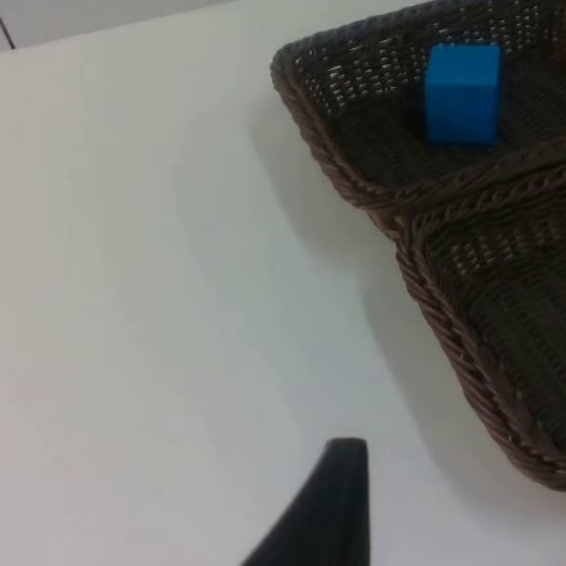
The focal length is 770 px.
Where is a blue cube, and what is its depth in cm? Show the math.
Position in the image: (463, 72)
Endpoints: (462, 45), (462, 144)
Apparent size = 144 - 45 = 99 px
True size ≈ 6.9 cm
Distance from the camera = focal length · true size / apparent size = 770 · 6.9 / 99 = 53.7 cm
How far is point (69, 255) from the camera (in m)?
0.533
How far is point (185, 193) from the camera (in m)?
0.570
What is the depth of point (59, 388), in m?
0.465
